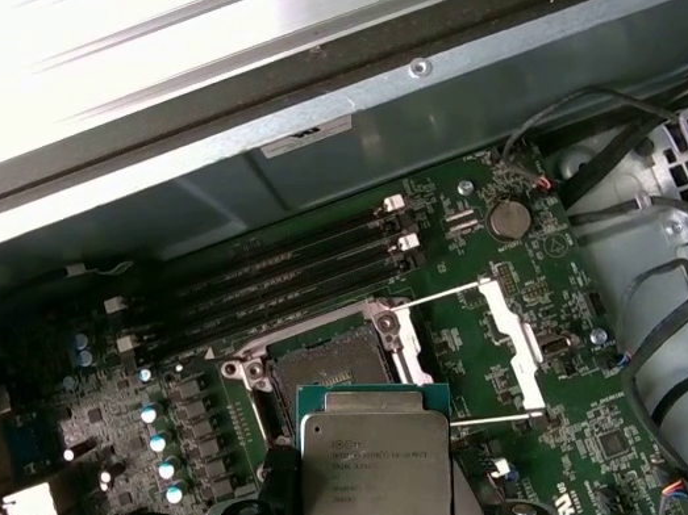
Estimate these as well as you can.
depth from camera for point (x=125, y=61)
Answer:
Close to 30.1 centimeters.
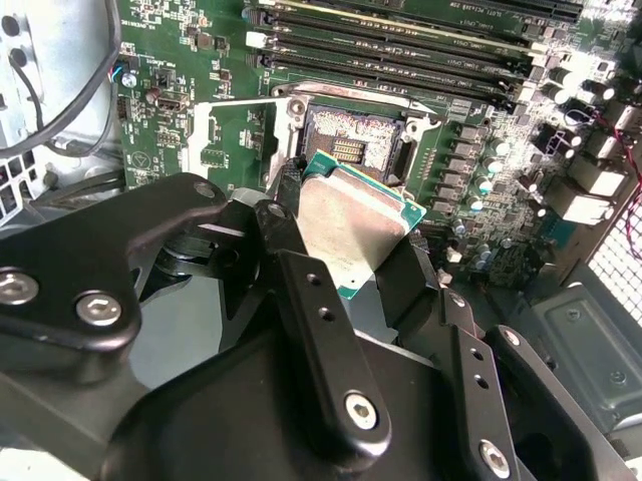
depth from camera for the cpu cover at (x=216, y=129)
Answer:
Close to 24.7 centimeters.
